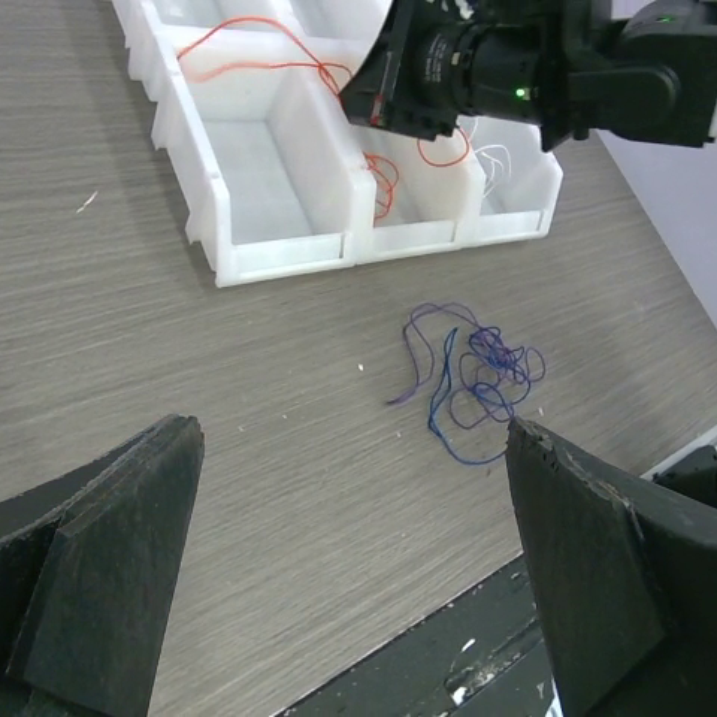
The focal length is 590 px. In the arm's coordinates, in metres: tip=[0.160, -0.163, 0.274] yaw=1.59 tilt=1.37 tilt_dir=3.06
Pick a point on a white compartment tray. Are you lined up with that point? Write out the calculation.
White compartment tray: at (286, 194)
Where the gripper would land, going straight down: (175, 566)
Offset right in the image ≈ 0.050 m
Offset up in the image ≈ 0.309 m
Image right, in the arm's axes = (cos(yaw), sin(yaw)) = (cos(1.59), sin(1.59)) = (-0.019, 1.000)
Image up, in the arm's axes = (-sin(yaw), cos(yaw)) = (-1.000, -0.019)
Move = offset right × image right + offset up × image up = 0.050 × (-0.019, 1.000) + 0.309 × (-1.000, -0.019) = (-0.310, 0.044) m
New position = tip + move = (0.160, -0.163) + (-0.310, 0.044) = (-0.150, -0.119) m
Length of the move = √((-0.310)² + 0.044²) = 0.313 m
Lined up (within 0.02 m)? 0.313 ≥ 0.02, so no
